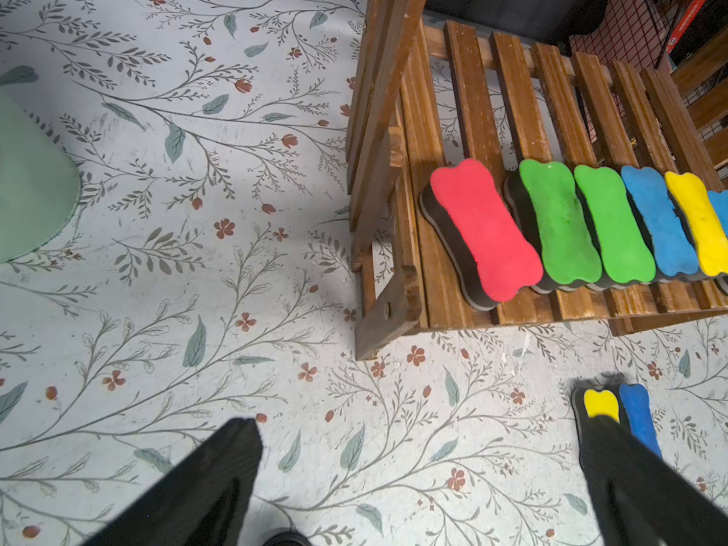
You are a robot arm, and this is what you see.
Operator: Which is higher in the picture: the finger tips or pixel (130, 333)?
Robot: Pixel (130, 333).
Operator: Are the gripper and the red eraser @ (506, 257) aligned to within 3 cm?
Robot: No.
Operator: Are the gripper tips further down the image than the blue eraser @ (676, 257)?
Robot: Yes.
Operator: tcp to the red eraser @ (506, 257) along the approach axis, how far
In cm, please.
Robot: 7.9 cm.
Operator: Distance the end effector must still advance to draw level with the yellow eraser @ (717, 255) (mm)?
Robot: 124 mm.
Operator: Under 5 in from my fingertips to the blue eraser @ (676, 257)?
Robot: No.
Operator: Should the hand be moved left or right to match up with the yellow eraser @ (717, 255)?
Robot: Right.
